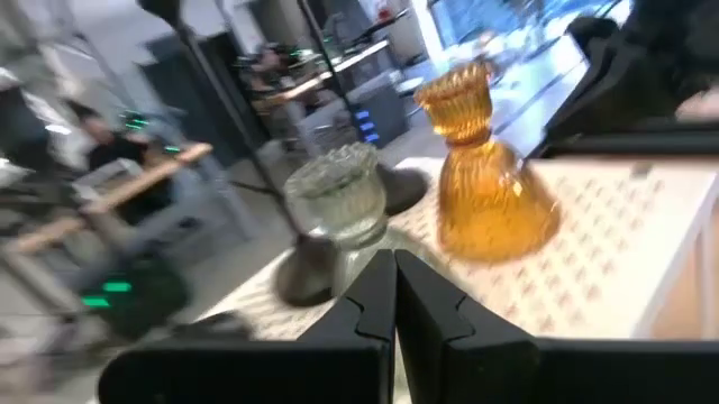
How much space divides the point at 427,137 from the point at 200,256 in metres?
2.21

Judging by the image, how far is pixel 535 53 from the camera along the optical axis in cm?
393.4

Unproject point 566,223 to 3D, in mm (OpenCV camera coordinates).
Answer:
(114, 10, 202)

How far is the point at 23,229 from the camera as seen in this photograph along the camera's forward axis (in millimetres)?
2211

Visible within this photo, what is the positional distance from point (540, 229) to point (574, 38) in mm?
225

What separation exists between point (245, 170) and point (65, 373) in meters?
2.78

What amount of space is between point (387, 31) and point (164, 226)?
115.90 inches

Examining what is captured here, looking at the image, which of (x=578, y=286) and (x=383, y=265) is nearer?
(x=383, y=265)

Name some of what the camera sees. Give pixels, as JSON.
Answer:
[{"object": "clear holder", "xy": [335, 202]}]

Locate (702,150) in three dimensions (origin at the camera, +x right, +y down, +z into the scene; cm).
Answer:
(40.6, -6.5, 43.0)

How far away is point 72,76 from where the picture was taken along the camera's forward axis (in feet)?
10.95

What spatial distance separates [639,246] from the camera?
0.554ft

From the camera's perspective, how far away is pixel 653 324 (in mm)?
138

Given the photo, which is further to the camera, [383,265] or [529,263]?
[529,263]

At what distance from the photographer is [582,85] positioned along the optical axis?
28.5cm

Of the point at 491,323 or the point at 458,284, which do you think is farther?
the point at 458,284

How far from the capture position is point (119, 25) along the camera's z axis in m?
3.84

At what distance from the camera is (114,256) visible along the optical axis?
2264 millimetres
